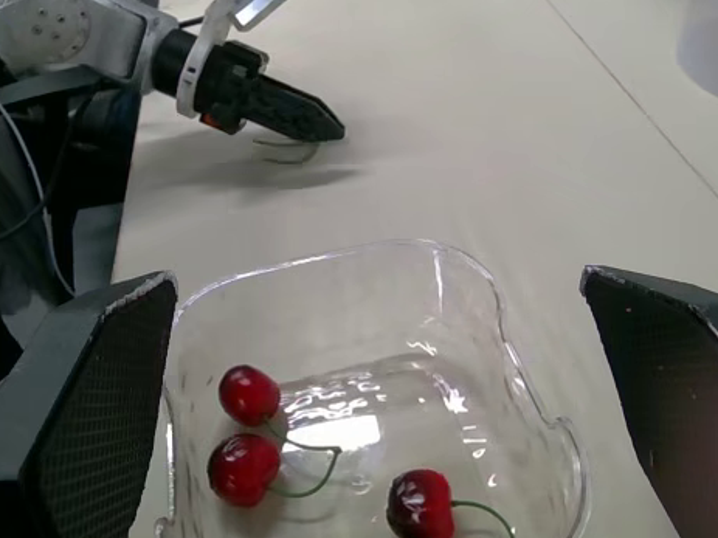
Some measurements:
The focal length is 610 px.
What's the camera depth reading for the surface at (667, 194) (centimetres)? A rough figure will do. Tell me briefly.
The distance from the camera to the surface at (667, 194) is 39 cm.

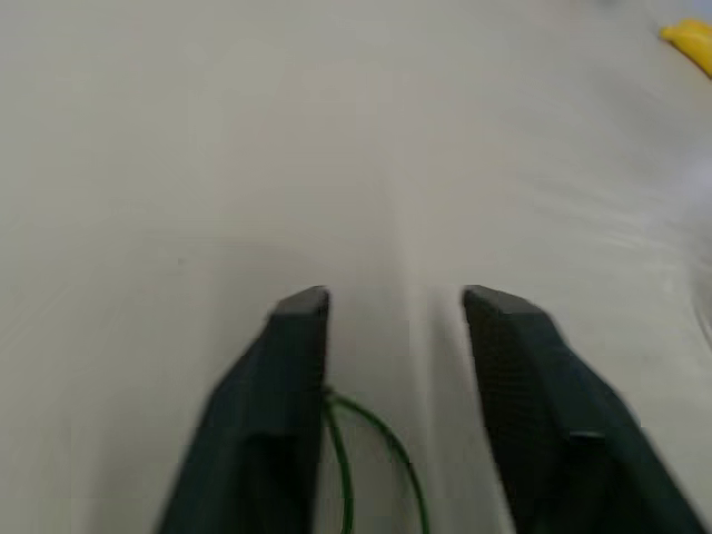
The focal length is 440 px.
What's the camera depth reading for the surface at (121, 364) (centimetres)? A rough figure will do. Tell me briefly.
The distance from the camera to the surface at (121, 364) is 9 cm.

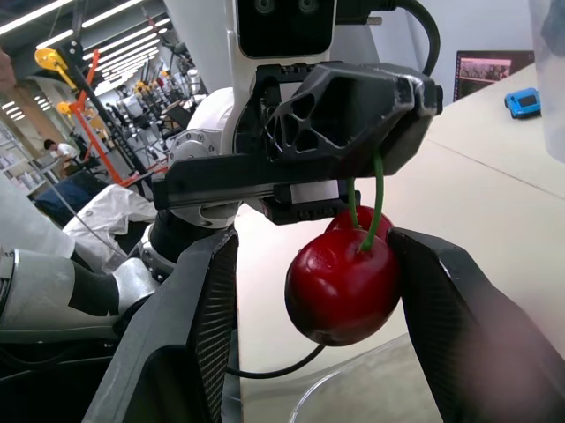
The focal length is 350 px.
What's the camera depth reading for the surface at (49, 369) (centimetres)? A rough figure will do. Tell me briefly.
The distance from the camera to the surface at (49, 369) is 26 cm.

